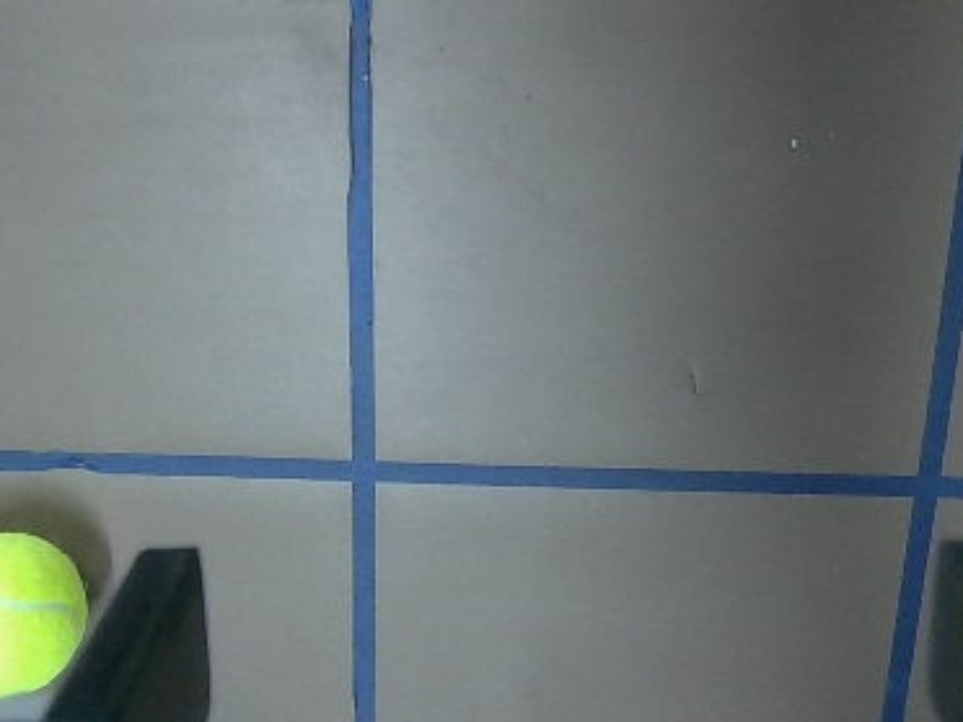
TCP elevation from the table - 32.8 cm
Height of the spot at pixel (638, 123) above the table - 0.0 cm
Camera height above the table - 46.9 cm
